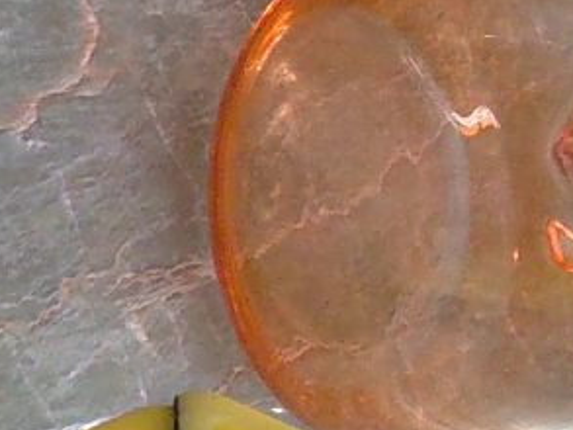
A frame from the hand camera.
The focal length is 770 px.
### What's the distance to the surface at (206, 184) from the camera position?
[a] 254 millimetres
[b] 150 millimetres
[c] 431 millimetres
[d] 88 millimetres
[b] 150 millimetres

### What's the camera depth reading for the surface at (36, 88)?
[a] 36 millimetres
[b] 124 millimetres
[c] 229 millimetres
[d] 67 millimetres
[b] 124 millimetres

### What's the camera's distance to the surface at (397, 159)?
[a] 188 millimetres
[b] 91 millimetres
[a] 188 millimetres

### I need the depth offset of the surface at (429, 51) relative to the surface at (175, 106), please.
[a] 27 millimetres
[b] 90 millimetres
[c] 49 millimetres
[d] 15 millimetres
[c] 49 millimetres

